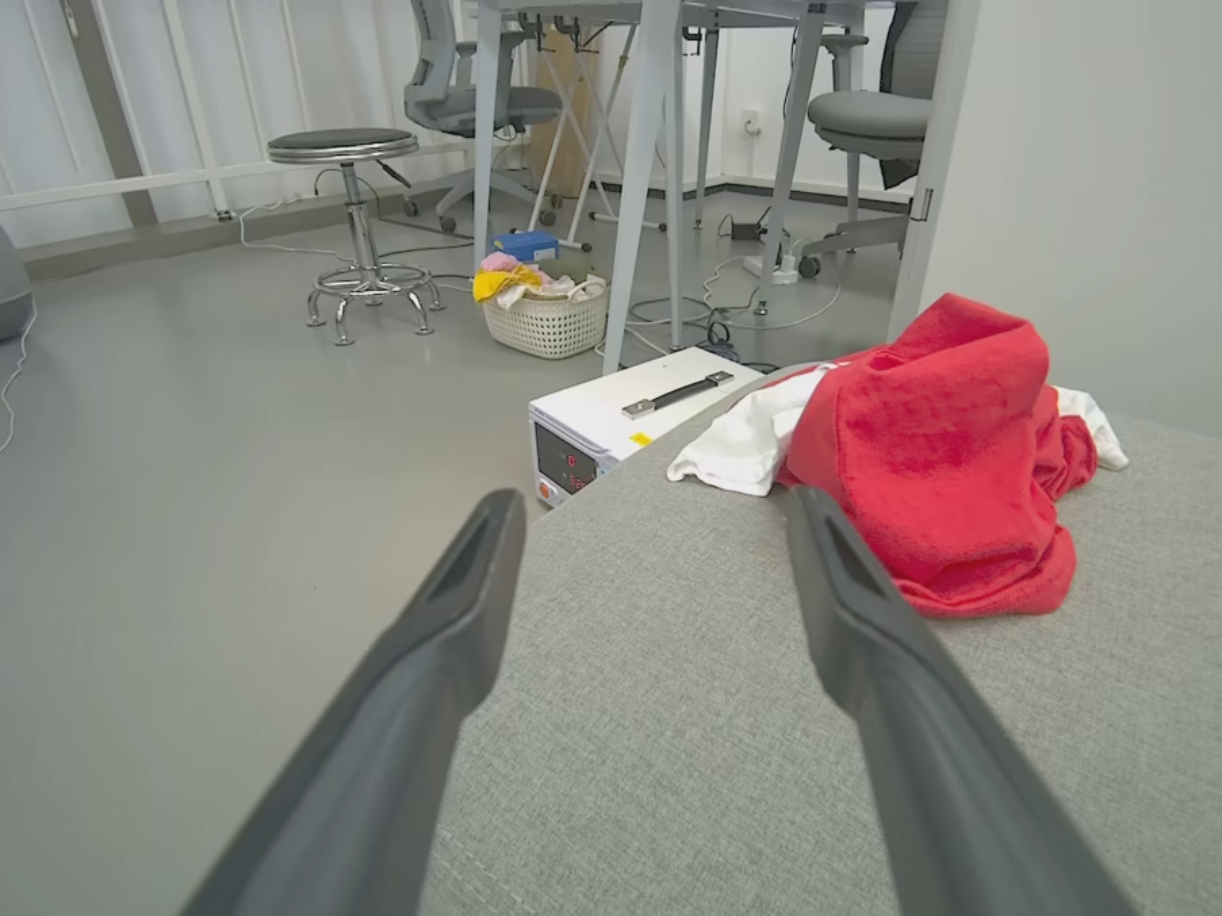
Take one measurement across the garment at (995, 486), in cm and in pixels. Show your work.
True size ≈ 14.0 cm
Edges: (858, 356), (1075, 562)
Size in pixels = √((1075 - 858)² + (562 - 356)²) = 299 px
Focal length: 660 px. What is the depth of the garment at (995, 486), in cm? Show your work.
Depth = focal length × true size / size in pixels = 660 × 14.0 / 299 = 30.9 cm
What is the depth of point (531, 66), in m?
2.73
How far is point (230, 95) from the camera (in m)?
2.39
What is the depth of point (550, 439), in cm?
92.6
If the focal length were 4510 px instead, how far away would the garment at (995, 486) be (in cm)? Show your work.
Depth = focal length × true size / size in pixels = 4510 × 14.0 / 299 = 211.2 cm
